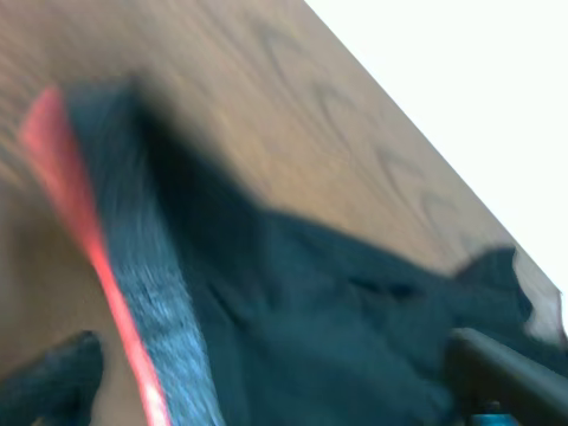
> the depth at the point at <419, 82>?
~0.477 meters
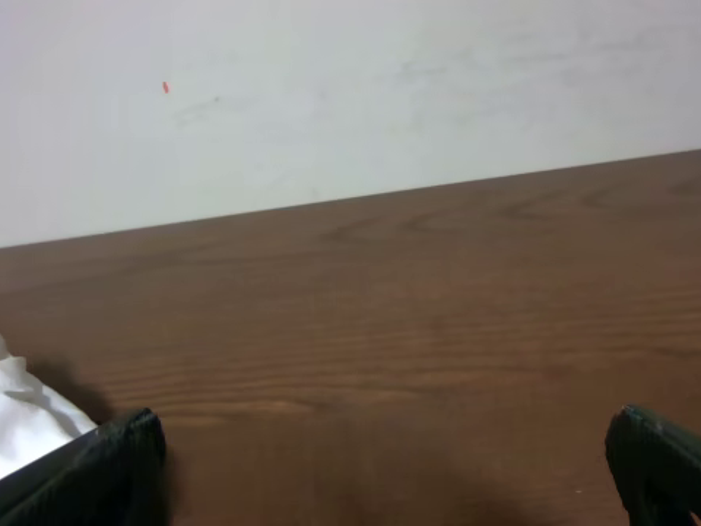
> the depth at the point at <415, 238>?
~0.501 meters
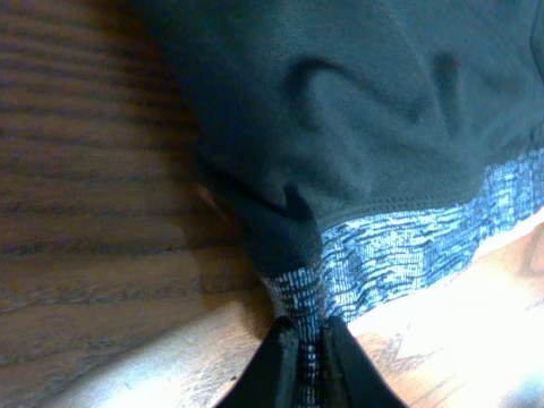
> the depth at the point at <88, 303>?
~0.084 meters
